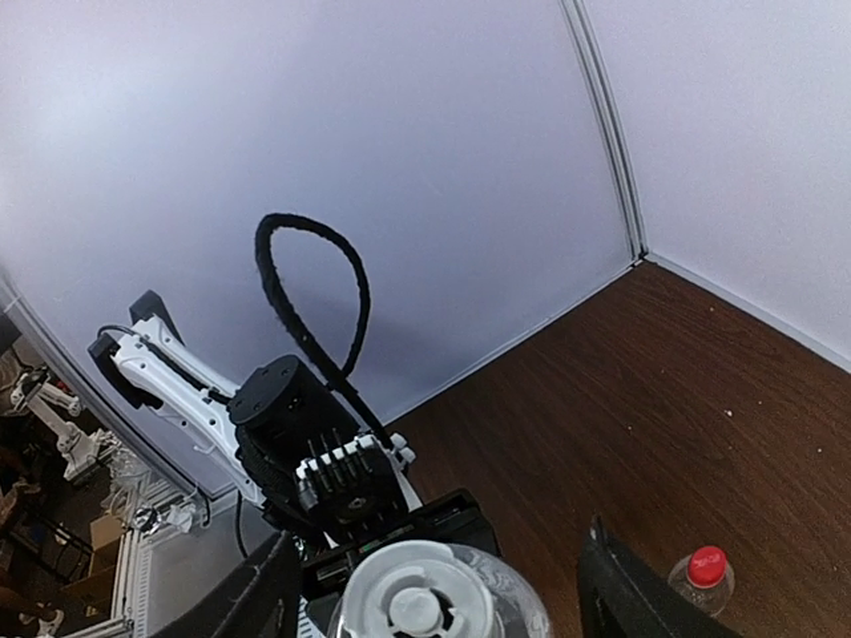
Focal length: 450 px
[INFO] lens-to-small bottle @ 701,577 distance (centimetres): 25.6
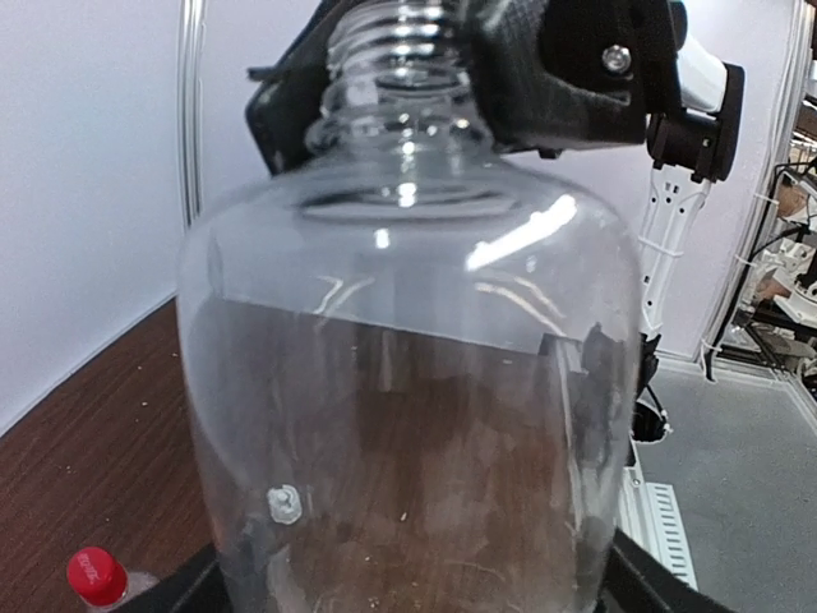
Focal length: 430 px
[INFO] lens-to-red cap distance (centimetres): 14.8
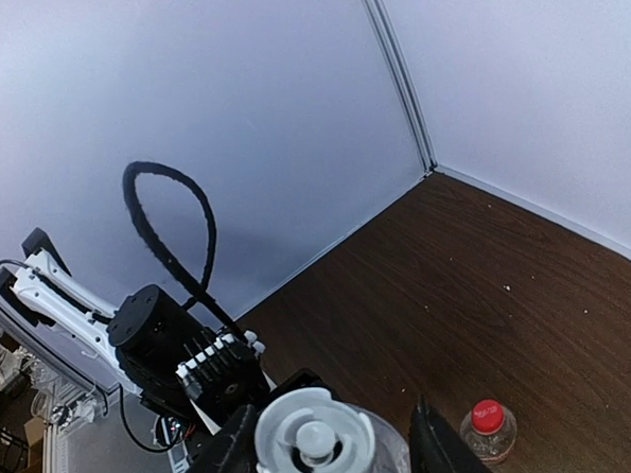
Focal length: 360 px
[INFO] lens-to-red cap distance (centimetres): 27.6
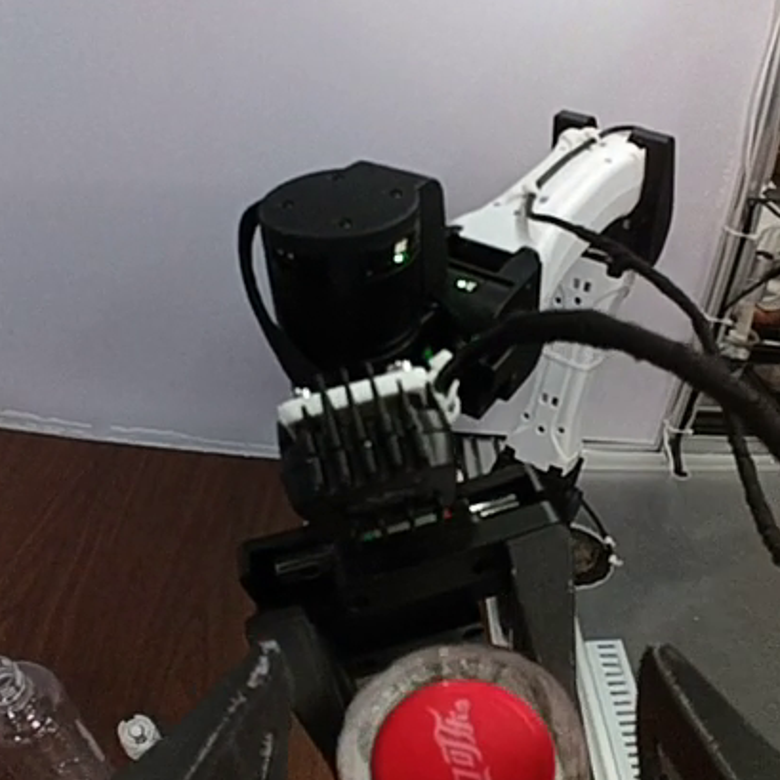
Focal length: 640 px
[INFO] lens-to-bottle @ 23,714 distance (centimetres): 27.9
